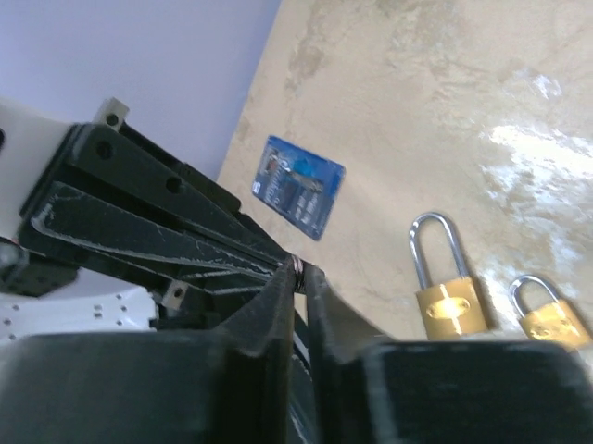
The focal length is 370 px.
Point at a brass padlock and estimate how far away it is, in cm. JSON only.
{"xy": [451, 312], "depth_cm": 30.8}
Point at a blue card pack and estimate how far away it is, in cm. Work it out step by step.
Pixel: (297, 182)
Opposite edges: (282, 215), (309, 152)
Span in pixels = √((309 − 282)² + (215 − 152)²) = 69 px
Real span ≈ 9.9 cm
Depth = focal length × real span ÷ span in pixels = 370 × 9.9 ÷ 69 = 53.1 cm
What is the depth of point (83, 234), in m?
0.151
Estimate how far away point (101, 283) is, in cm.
46.1
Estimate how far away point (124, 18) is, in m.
0.546
